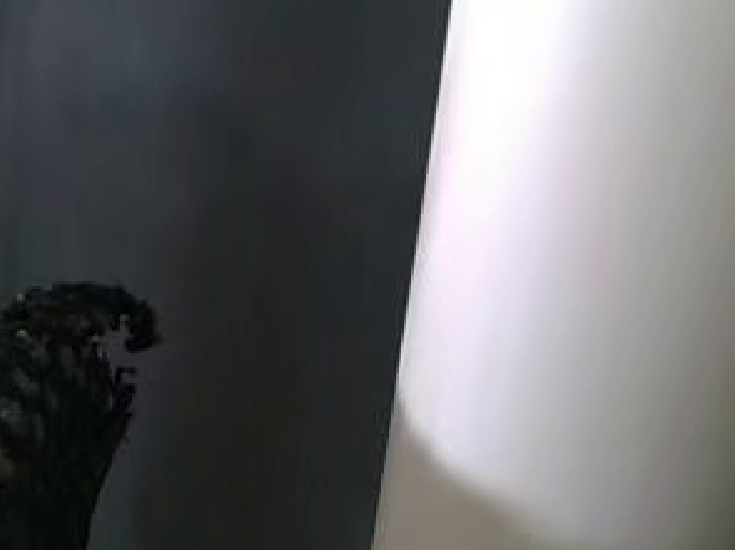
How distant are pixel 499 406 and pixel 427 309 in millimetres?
11

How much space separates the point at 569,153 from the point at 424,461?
2.6cm

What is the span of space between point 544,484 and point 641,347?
1.2 cm

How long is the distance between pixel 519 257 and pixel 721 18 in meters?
0.020

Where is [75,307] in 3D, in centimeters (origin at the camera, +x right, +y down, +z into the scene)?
(-2.5, 0.3, 8.6)

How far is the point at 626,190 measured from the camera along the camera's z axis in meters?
0.067

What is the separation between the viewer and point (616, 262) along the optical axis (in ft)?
0.224

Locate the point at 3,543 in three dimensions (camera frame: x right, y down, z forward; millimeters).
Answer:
(-23, 17, 64)

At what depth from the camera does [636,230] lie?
0.222 ft

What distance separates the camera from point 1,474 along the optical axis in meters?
0.065

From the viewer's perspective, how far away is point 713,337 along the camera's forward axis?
6.8cm

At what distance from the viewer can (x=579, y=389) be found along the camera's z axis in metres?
0.070

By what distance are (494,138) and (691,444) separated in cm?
2.5

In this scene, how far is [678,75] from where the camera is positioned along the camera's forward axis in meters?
0.065

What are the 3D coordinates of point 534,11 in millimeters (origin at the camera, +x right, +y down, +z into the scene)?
(11, -18, 70)

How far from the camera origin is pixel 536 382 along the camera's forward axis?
0.071 metres

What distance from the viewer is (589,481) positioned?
70 mm
